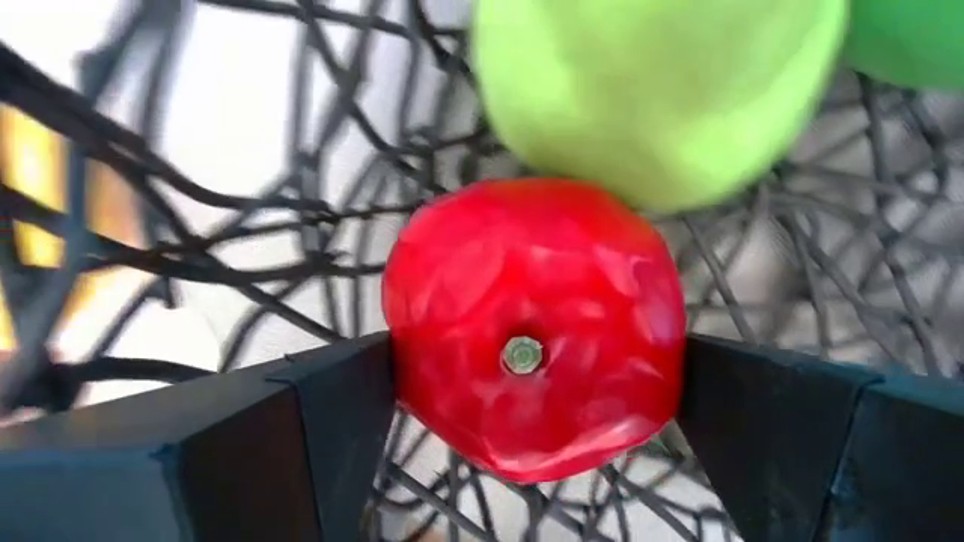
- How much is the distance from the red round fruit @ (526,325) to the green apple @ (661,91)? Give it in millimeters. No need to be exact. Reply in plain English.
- distance from the red round fruit to the green apple is roughly 47 mm
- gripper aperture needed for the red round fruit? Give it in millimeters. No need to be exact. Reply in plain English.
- The real-world width of the red round fruit is close to 58 mm.
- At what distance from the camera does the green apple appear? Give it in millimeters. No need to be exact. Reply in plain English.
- The depth of the green apple is 84 mm.
